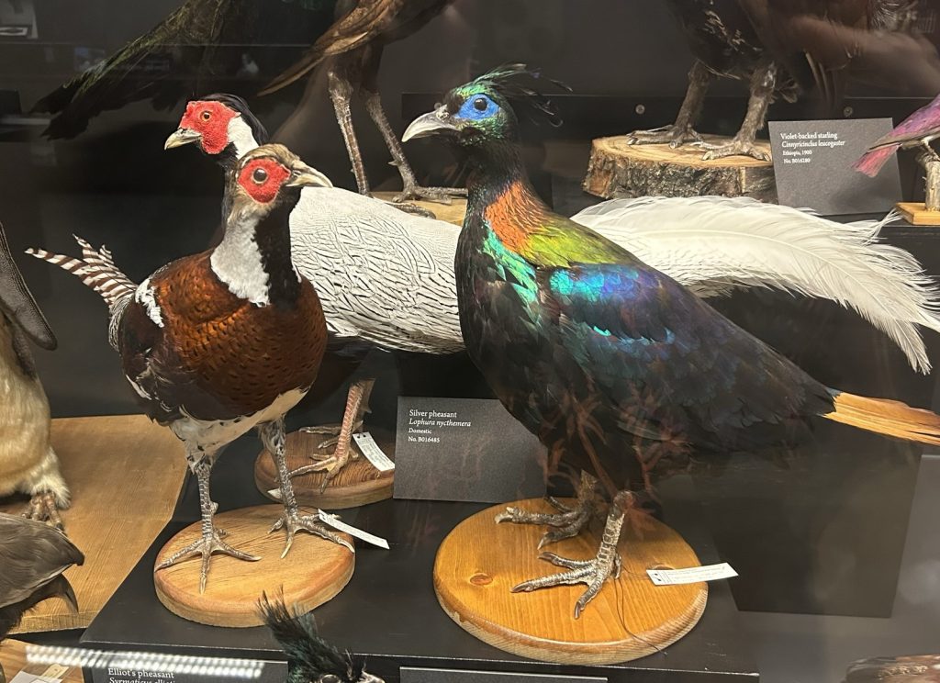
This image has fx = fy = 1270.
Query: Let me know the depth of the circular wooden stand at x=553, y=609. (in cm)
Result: 100.9 centimeters.
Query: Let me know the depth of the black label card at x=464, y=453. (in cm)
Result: 117.8 centimeters.
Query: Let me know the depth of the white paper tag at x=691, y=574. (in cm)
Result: 105.8 centimeters.
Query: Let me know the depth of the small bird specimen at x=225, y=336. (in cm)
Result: 96.9 centimeters.
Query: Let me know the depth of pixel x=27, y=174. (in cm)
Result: 120.3 centimeters.
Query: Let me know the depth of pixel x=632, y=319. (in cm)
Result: 97.2 centimeters.
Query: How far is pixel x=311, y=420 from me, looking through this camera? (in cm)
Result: About 128.0 centimeters from the camera.
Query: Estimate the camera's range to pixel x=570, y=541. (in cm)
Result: It's 109.4 centimeters away.
